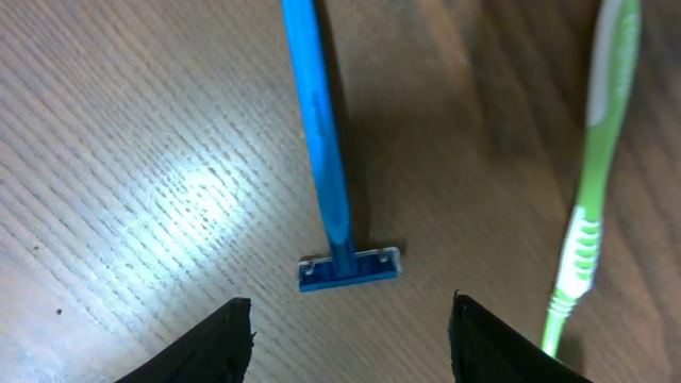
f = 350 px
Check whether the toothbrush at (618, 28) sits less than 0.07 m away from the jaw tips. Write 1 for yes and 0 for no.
0

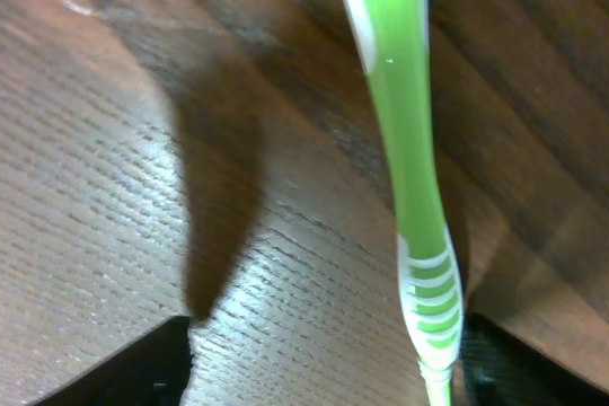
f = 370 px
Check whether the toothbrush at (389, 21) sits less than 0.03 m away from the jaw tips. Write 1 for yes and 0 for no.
0

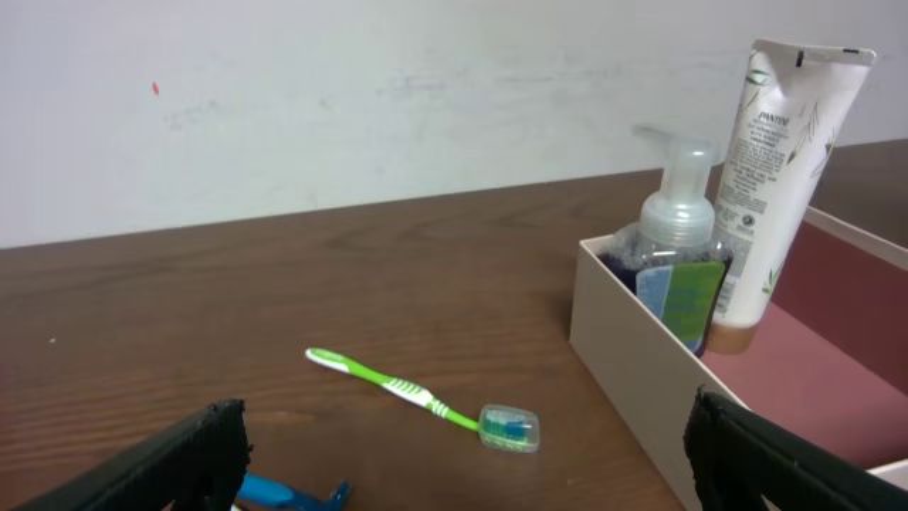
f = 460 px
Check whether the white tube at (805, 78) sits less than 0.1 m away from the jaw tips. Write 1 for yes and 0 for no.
0

